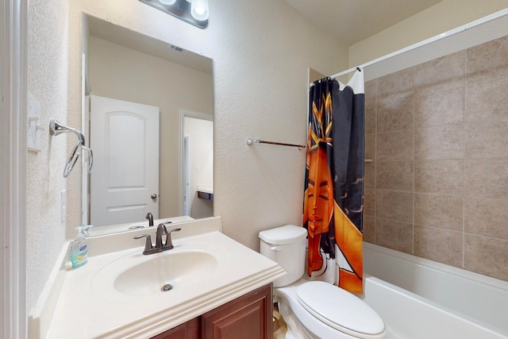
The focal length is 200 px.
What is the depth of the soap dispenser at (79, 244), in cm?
83.1
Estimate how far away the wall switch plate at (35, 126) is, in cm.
46.5
